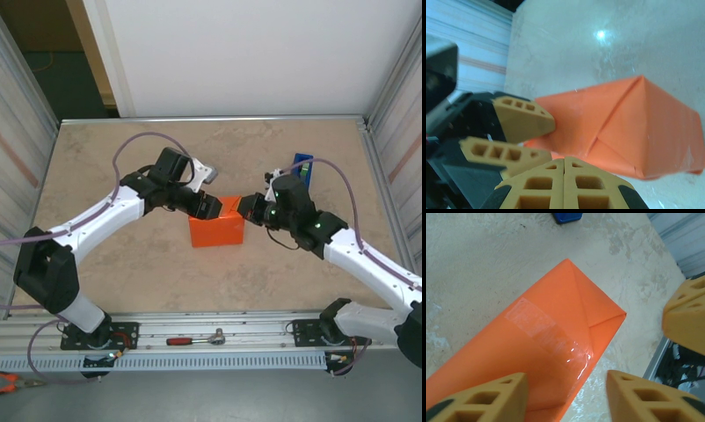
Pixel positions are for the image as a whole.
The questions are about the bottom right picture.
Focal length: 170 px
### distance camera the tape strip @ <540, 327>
~10.6 cm

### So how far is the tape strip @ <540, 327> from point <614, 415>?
~6.2 cm

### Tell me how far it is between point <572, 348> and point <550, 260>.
~22.3 cm

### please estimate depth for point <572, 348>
~11.2 cm

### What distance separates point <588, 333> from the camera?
~11.9 cm

